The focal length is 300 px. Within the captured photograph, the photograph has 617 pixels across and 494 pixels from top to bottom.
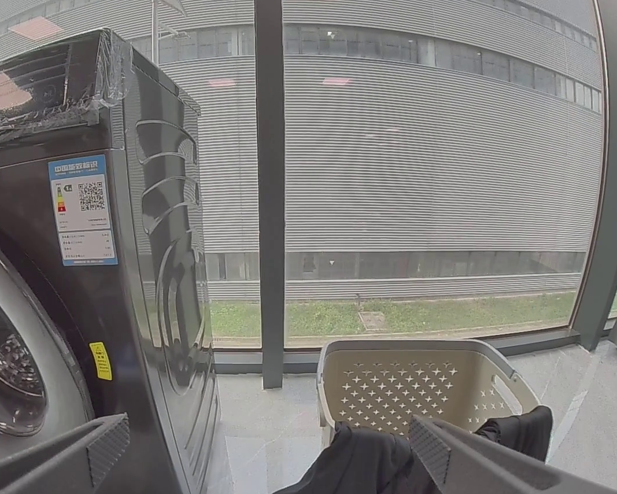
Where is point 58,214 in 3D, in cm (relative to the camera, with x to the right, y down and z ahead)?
(-24.3, -3.7, 23.4)

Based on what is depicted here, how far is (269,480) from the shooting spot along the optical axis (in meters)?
0.583

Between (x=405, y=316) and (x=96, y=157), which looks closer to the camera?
(x=96, y=157)

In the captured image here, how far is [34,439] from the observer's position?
278 mm

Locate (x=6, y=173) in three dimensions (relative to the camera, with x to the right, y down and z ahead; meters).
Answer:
(-0.306, -0.084, 0.211)

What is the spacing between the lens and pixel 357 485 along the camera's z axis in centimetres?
34.6

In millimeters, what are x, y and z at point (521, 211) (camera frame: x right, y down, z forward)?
(812, -142, 1035)

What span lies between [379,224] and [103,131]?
0.855m

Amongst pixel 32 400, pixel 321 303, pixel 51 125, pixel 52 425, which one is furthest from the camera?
pixel 321 303

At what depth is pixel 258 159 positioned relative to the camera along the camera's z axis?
0.732m

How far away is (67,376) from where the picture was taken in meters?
0.232

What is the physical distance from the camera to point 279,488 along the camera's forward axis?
1.856ft

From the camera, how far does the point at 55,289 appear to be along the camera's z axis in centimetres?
25.2

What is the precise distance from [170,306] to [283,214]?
437mm

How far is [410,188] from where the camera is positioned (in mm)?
955

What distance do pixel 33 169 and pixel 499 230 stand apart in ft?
4.193

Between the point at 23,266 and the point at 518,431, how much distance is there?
2.211 ft

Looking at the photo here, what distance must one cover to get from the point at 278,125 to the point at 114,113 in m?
0.522

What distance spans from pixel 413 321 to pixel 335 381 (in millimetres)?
599

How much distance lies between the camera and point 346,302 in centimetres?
103.6

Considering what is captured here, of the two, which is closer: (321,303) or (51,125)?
(51,125)

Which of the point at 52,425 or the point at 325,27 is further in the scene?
the point at 325,27

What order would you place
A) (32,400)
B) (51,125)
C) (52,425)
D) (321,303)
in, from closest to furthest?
1. (51,125)
2. (52,425)
3. (32,400)
4. (321,303)
